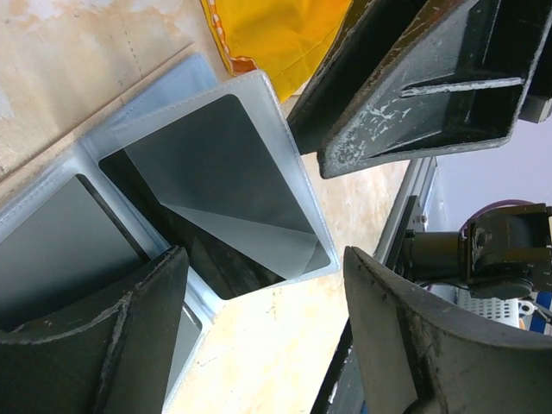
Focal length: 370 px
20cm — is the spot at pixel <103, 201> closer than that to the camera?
yes

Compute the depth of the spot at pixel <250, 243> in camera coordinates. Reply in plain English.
About 14.9cm from the camera.

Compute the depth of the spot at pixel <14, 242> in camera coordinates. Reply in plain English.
Around 9.9cm.

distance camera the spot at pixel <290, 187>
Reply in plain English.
That's 13.1cm.

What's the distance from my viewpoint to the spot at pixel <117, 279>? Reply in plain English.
12.5cm or so.

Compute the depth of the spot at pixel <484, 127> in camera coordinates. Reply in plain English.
About 14.5cm.

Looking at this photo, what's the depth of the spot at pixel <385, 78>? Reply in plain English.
Approximately 11.5cm.

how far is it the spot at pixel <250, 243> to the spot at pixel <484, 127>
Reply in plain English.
Approximately 10.1cm.

